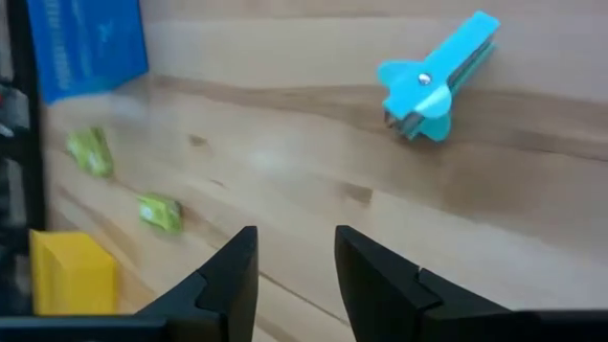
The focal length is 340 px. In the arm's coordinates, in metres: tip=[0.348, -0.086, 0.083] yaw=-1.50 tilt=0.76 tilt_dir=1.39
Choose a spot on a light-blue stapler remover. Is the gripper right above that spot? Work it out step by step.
Light-blue stapler remover: at (423, 83)
Going straight down, the gripper lands at: (417, 198)
Offset right in the image ≈ 0.012 m
Offset up in the image ≈ 0.054 m
Image right, in the arm's axes = (cos(yaw), sin(yaw)) = (cos(-1.50), sin(-1.50)) = (0.071, -0.997)
Image up, in the arm's axes = (-sin(yaw), cos(yaw)) = (0.997, 0.071)
Move = offset right · image right + offset up · image up = 0.012 · (0.071, -0.997) + 0.054 · (0.997, 0.071) = (0.055, -0.008) m
Target = tip + move = (0.348, -0.086) + (0.055, -0.008) = (0.403, -0.094) m
Length of the move = √(0.055² + (-0.008)²) = 0.056 m
Lined up (within 0.02 m)? 0.056 ≥ 0.02, so no
